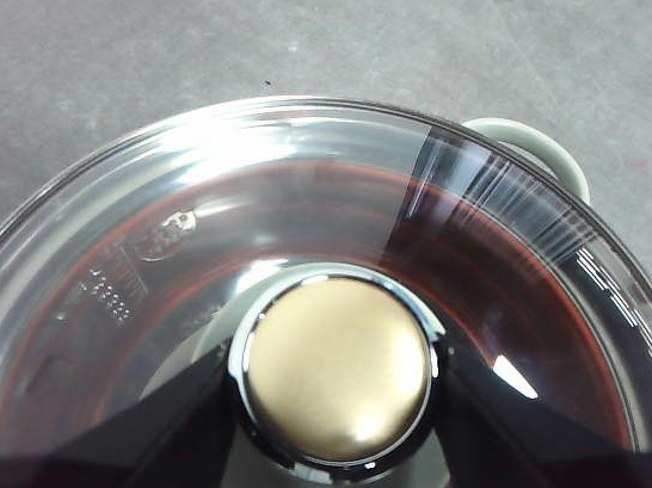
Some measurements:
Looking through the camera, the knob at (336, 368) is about 0.11 meters away.
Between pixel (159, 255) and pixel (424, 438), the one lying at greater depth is pixel (159, 255).
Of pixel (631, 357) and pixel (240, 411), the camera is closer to pixel (240, 411).
